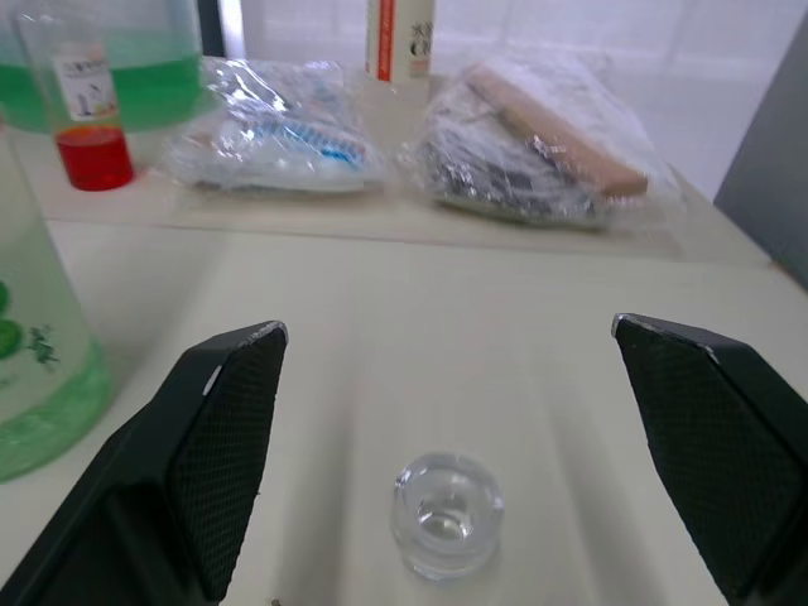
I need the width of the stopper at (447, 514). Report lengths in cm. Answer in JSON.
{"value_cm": 3.3}
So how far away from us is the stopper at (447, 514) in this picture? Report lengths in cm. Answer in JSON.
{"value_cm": 14.7}
